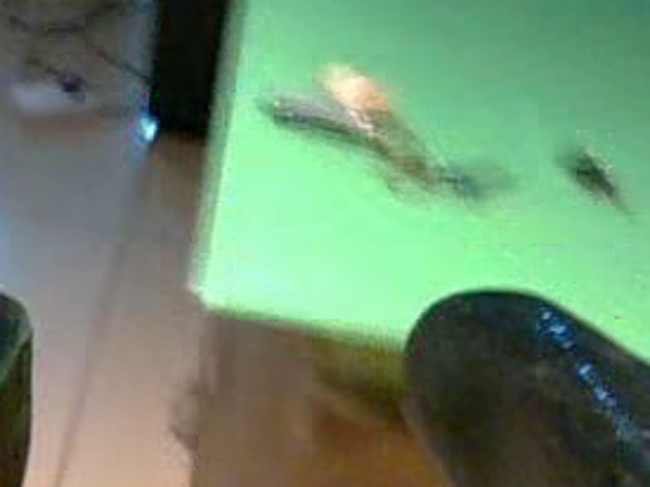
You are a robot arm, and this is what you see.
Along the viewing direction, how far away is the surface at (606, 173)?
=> 611 mm
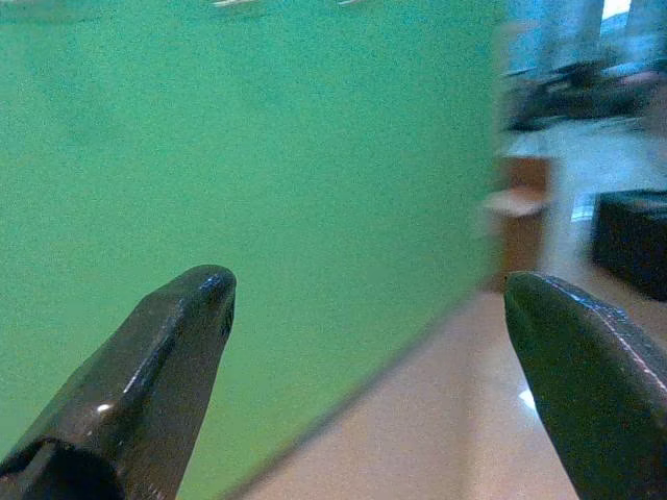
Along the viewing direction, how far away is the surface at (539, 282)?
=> 92 mm
